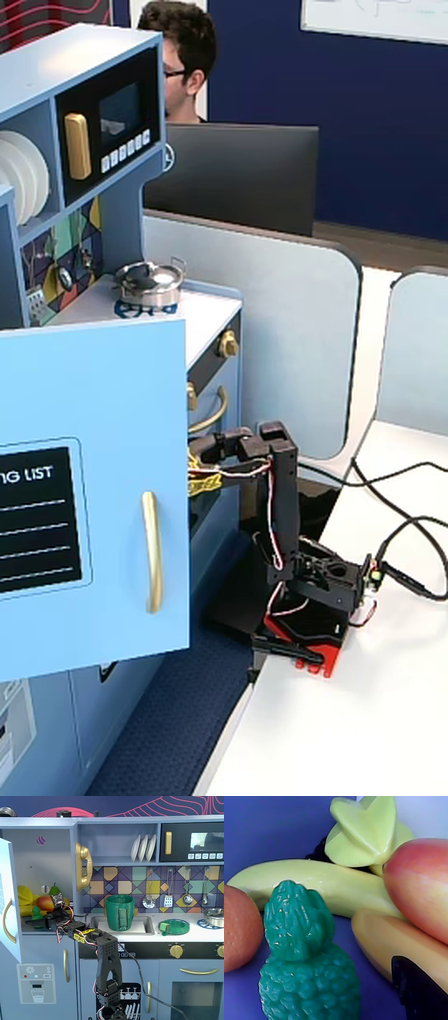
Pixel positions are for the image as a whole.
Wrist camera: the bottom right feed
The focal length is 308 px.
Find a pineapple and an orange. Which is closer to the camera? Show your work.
Pineapple: at (305, 959), depth ≈ 10.7 cm
Orange: at (228, 928), depth ≈ 15.5 cm
Depths: 10.7 < 15.5
Closer to the camera: pineapple
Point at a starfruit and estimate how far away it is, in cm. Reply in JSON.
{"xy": [363, 830], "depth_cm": 21.5}
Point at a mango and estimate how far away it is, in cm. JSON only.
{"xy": [447, 894], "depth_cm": 13.5}
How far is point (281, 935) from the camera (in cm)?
10.1
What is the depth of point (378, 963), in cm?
16.3
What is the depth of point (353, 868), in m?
0.231
